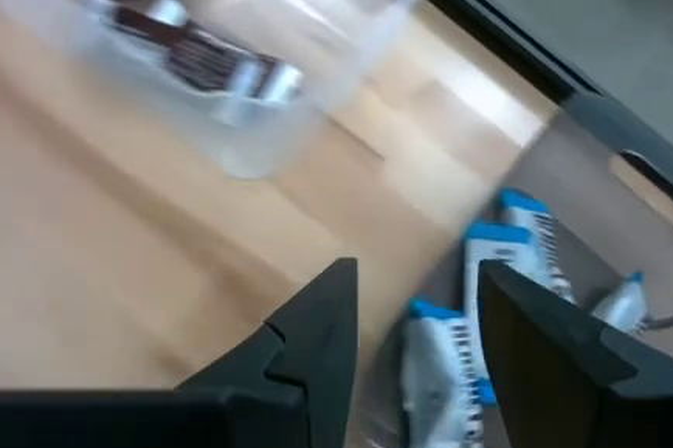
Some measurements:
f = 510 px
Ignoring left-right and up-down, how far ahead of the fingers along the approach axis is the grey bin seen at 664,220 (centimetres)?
15.1
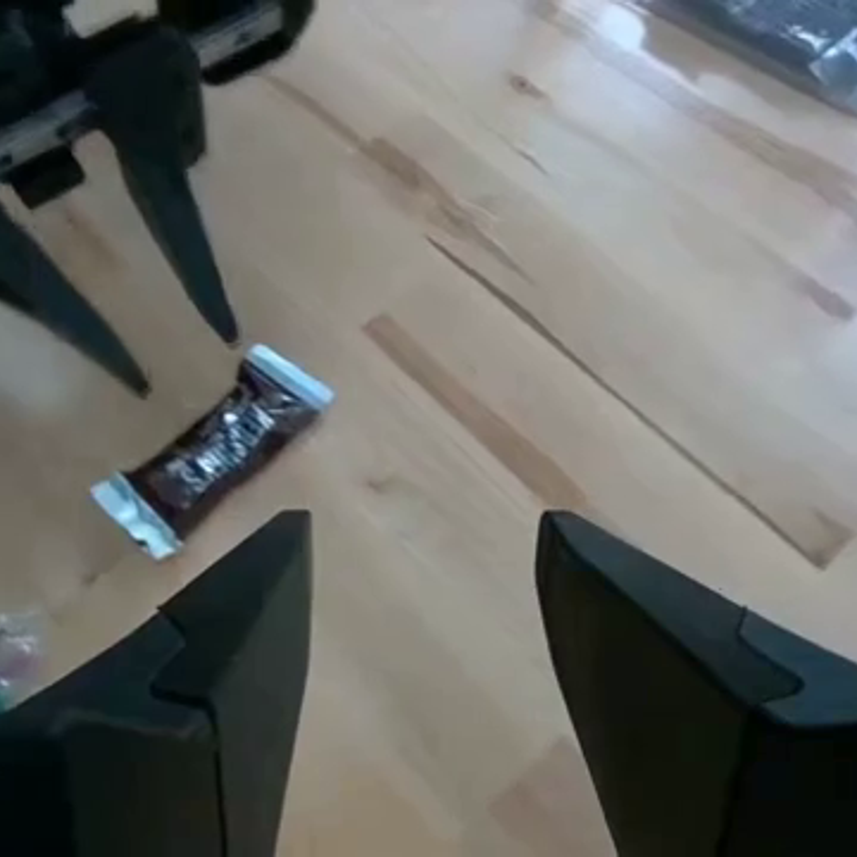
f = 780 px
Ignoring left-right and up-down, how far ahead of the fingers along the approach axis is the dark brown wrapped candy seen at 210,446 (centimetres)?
13.2
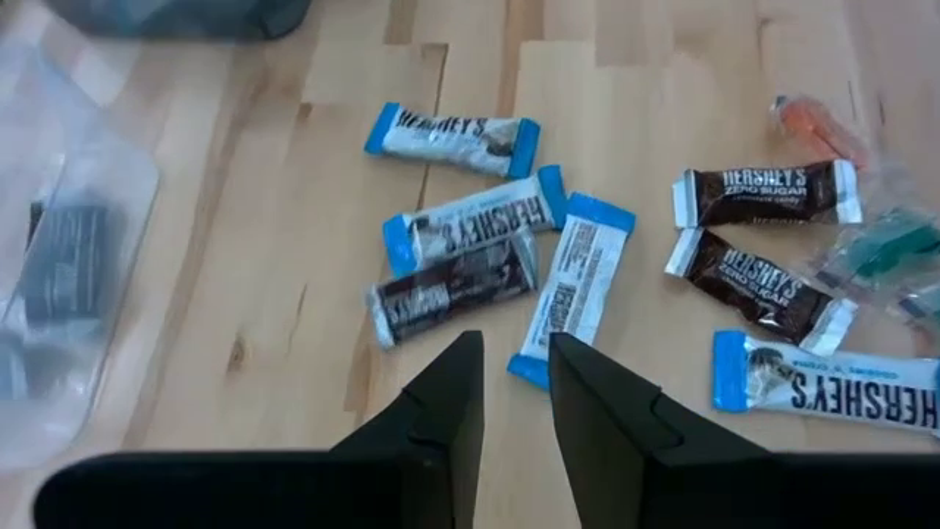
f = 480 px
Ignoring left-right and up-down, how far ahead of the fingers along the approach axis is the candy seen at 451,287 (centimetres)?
11.0
